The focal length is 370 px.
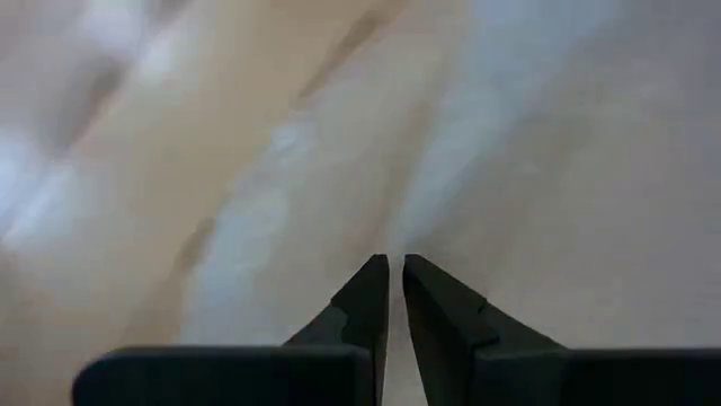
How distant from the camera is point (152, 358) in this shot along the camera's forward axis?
34 millimetres

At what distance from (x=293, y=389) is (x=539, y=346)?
4.1 cm

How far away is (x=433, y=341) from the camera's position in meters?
0.076

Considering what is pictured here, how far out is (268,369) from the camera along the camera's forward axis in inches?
1.35

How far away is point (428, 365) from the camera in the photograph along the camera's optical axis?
80mm

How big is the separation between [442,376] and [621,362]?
4.2 cm

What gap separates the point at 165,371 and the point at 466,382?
4.5cm

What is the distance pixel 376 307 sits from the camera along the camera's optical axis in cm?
7.3

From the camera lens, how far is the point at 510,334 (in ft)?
0.202

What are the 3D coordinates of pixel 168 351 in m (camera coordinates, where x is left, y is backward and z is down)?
(0.018, -0.034, 0.014)

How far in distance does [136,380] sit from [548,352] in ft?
0.136

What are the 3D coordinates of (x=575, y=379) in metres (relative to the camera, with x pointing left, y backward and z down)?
(-0.021, -0.035, 0.017)

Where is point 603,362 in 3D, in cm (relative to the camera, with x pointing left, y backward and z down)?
(-2.3, -3.5, 1.5)

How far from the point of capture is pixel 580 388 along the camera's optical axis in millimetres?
36

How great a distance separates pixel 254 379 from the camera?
35mm

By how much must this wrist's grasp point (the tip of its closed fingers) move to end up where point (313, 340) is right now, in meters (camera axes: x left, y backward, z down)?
(0.018, 0.050, 0.003)

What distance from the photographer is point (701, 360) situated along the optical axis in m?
0.035
